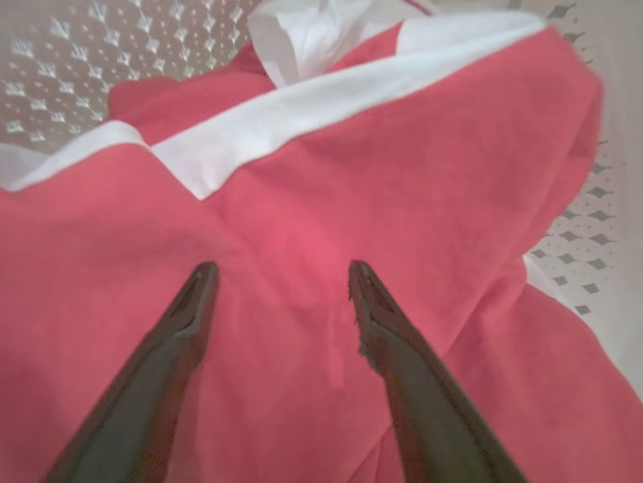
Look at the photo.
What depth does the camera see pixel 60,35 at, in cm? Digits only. 8.2
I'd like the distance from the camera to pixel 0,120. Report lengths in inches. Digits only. 3.5
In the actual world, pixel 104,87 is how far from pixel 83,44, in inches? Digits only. 0.8
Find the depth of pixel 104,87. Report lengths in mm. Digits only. 109
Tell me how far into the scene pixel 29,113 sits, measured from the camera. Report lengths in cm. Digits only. 9.5
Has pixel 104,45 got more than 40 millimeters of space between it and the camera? yes
